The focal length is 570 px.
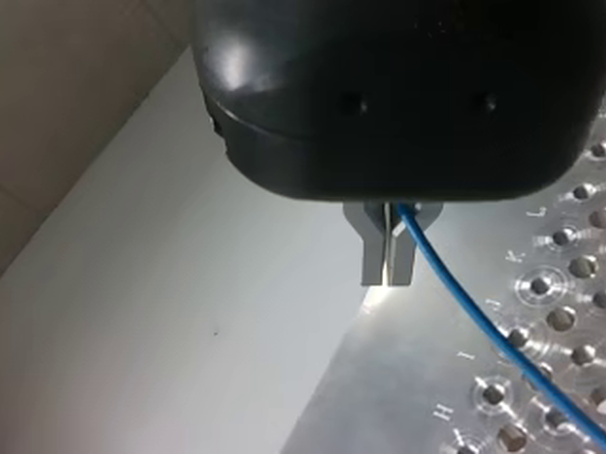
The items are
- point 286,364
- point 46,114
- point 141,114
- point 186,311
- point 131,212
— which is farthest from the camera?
point 141,114

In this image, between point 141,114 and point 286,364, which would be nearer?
point 286,364

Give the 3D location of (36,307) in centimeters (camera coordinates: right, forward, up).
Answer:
(-83.2, 187.0, -25.4)

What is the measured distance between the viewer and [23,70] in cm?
213.3

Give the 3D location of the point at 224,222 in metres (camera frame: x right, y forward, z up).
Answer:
(-0.213, 1.583, 0.012)

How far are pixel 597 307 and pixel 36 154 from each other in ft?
7.613

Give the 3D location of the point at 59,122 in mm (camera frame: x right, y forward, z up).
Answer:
(-909, 2251, 393)

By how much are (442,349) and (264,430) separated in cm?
98.0

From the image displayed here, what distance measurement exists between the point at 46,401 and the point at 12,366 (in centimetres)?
26.8

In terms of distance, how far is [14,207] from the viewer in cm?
219.0

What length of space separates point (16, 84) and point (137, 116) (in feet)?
1.446

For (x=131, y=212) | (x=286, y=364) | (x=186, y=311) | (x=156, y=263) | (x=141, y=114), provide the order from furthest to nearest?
(x=141, y=114) → (x=131, y=212) → (x=156, y=263) → (x=186, y=311) → (x=286, y=364)

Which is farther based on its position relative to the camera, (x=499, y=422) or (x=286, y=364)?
(x=286, y=364)

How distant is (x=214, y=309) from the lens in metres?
1.378

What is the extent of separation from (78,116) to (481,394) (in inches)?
92.98

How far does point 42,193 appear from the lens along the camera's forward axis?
2251 millimetres

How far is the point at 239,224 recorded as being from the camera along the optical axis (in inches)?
60.56

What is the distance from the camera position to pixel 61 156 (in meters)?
2.276

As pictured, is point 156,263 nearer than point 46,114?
Yes

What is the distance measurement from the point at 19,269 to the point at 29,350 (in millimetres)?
476

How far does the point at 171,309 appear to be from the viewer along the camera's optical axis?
4.826 feet

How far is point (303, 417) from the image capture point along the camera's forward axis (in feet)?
0.661

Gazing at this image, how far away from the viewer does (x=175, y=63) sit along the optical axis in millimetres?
2538
